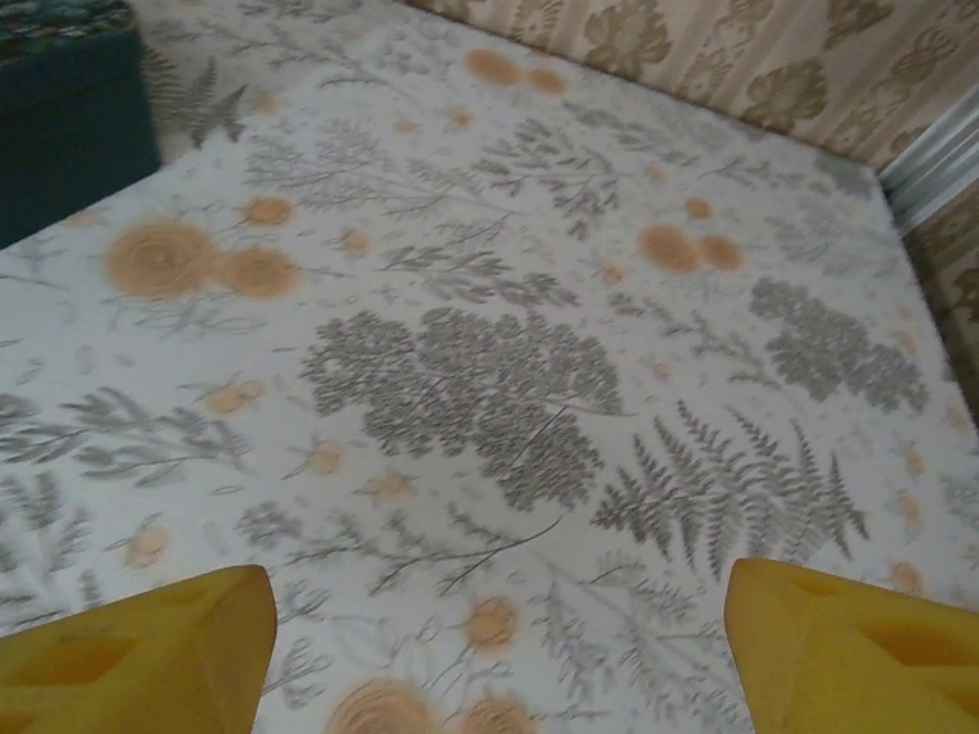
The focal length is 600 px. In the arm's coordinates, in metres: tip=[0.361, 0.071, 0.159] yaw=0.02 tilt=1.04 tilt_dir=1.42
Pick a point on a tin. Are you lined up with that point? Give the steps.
Tin: pixel (69, 107)
Going straight down, the gripper lands at: (382, 685)
Offset right in the image ~ -0.148 m
Offset up in the image ~ 0.194 m
Image right, in the arm's axes = (cos(yaw), sin(yaw)) = (cos(0.02), sin(0.02)) = (1.000, 0.020)
Image up, in the arm's axes = (-sin(yaw), cos(yaw)) = (-0.020, 1.000)
Move = offset right * image right + offset up * image up = -0.148 * (1.000, 0.020) + 0.194 * (-0.020, 1.000) = (-0.152, 0.191) m
New position = tip + move = (0.361, 0.071) + (-0.152, 0.191) = (0.209, 0.262) m
Length of the move = sqrt((-0.152)**2 + 0.191**2) = 0.244 m
Lined up (within 0.02 m)? 0.244 >= 0.02, so no
